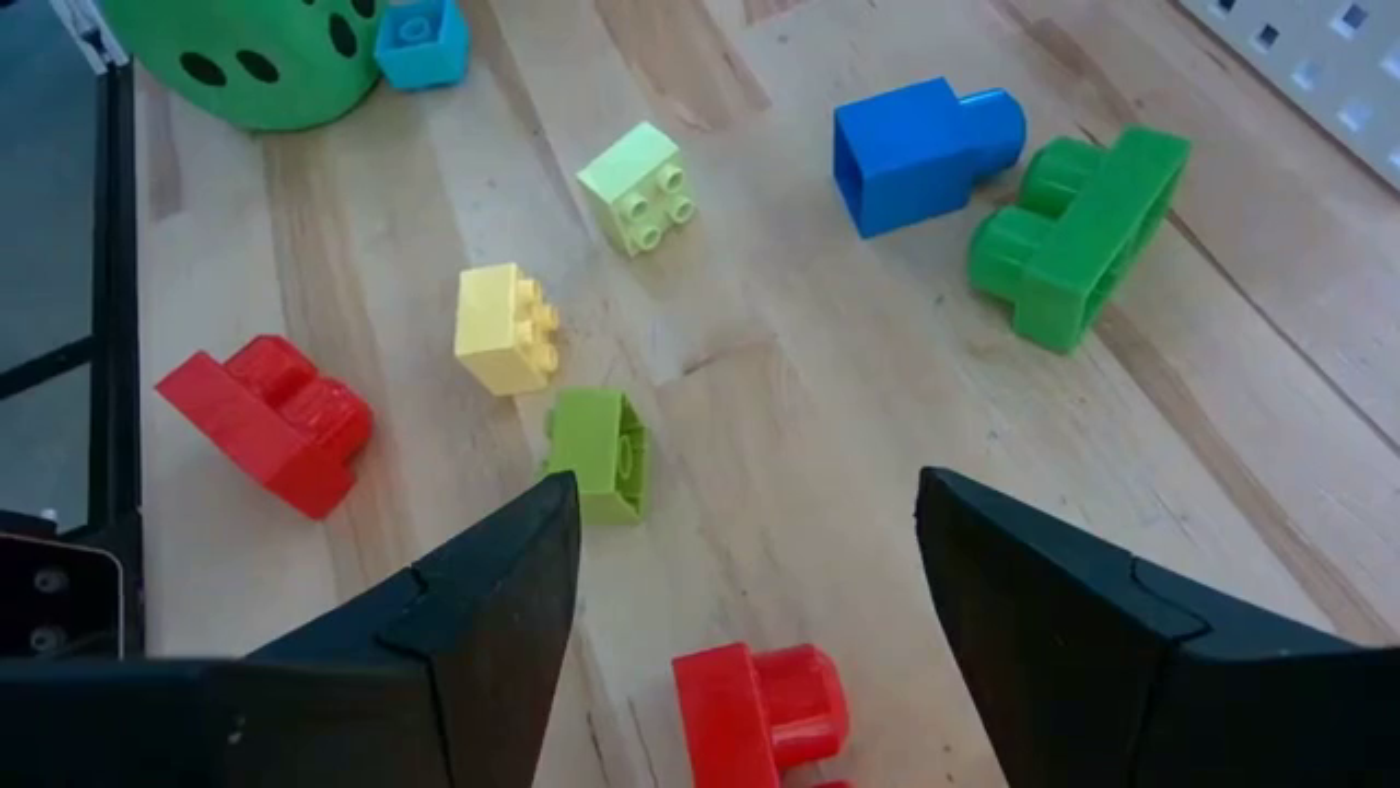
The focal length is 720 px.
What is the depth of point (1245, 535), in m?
0.188
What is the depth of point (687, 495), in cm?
22.0
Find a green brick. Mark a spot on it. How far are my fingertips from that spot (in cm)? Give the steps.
Where the fingertips would meet: at (768, 511), depth ~ 10.9 cm
Green brick: at (1057, 244), depth ~ 19.9 cm
Ahead = object depth - fingertip depth = 19.9 - 10.9 = 9.0 cm
Right of the fingertips ~ 9.0 cm
Down from the fingertips ~ -5.9 cm
Distance = sqrt(ahead**2 + right**2 + down**2) = sqrt(9.0**2 + 9.0**2 + (-5.9)**2) = 14.0 cm
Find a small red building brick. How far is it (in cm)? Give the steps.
Location: (278, 414)
Edge pixels: (200, 352), (353, 475)
Span in pixels = sqrt((353 - 200)**2 + (475 - 352)**2) = 196 px
Real span ~ 6.6 cm
Distance from the camera = focal length * real span / span in pixels = 720 * 6.6 / 196 = 24.2 cm
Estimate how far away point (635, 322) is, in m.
0.250
